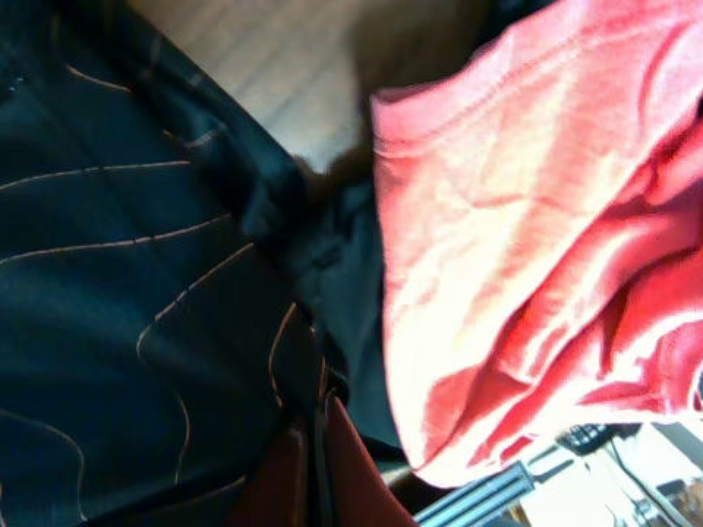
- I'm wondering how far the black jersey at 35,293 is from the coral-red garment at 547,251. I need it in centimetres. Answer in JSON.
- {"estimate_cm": 18.3}
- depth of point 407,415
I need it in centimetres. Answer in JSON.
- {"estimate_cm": 21.9}
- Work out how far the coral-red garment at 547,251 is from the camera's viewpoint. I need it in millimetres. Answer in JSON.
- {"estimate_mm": 196}
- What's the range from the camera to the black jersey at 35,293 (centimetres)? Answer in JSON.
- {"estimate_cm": 13.3}
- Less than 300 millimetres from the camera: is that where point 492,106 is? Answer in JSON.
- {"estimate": true}
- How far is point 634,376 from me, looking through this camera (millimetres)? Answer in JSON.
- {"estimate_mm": 255}
